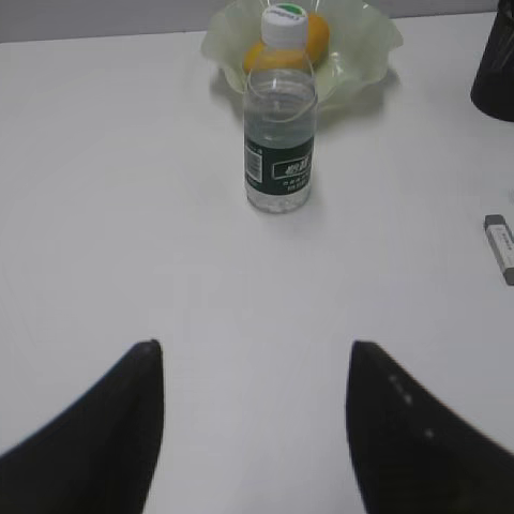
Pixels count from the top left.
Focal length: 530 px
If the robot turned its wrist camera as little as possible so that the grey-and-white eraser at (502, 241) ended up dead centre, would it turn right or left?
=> right
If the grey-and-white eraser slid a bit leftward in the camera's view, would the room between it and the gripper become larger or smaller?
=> smaller
